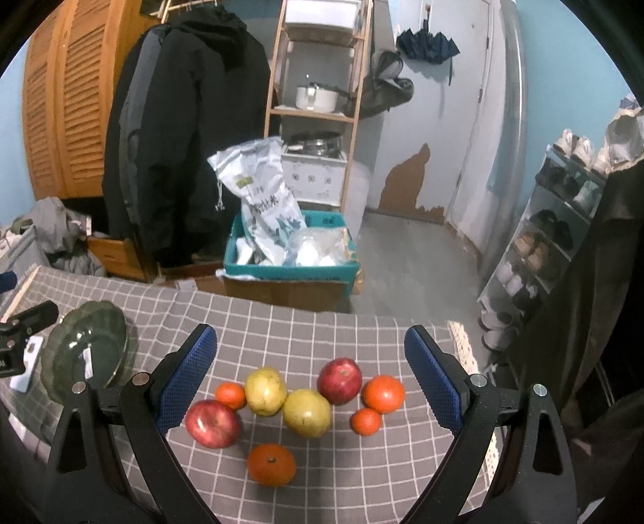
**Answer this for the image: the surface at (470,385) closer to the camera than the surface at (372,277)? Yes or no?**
Yes

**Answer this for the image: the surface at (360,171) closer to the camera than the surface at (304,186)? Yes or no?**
No

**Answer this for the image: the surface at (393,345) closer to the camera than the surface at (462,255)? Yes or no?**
Yes

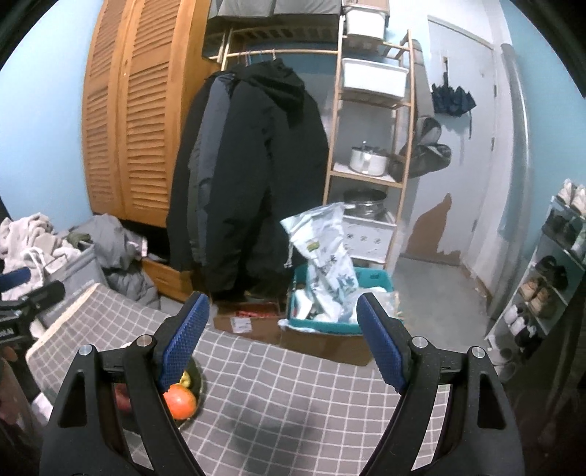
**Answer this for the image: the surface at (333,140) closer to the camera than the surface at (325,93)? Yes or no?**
Yes

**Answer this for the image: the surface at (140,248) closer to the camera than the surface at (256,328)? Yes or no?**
No

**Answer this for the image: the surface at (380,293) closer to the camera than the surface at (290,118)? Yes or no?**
Yes

